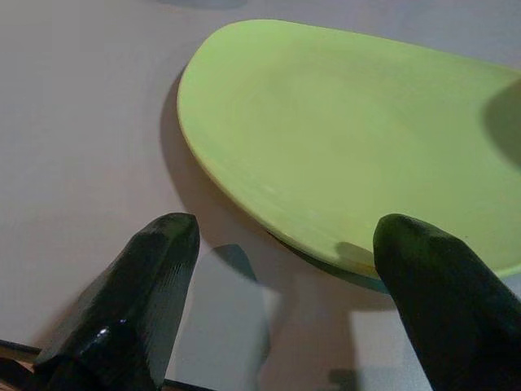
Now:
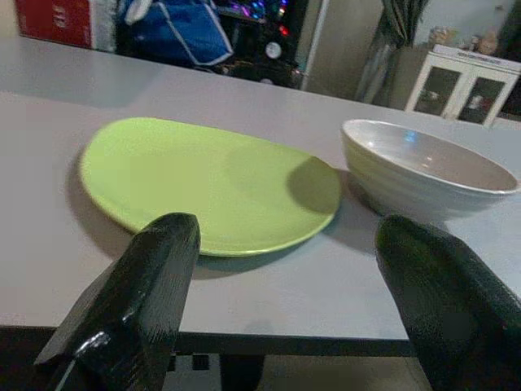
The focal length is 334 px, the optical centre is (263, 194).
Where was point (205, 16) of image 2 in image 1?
out of view
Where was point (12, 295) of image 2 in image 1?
hidden
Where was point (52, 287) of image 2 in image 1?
hidden
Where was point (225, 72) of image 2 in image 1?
out of view
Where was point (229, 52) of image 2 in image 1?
out of view
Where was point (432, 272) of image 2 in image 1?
on the gripper
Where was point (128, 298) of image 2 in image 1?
on the gripper
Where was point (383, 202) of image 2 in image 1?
out of view
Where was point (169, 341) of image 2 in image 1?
on the gripper
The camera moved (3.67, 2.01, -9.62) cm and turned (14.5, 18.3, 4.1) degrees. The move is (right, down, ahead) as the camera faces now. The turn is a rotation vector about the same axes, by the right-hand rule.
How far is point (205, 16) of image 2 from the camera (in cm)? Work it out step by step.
Match in image 1: out of view, so can't triangulate
Depth by eye ≈ 85.8 cm
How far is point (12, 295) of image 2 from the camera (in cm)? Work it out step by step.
Match in image 1: hidden, so can't triangulate
Depth by eye ≈ 15.8 cm
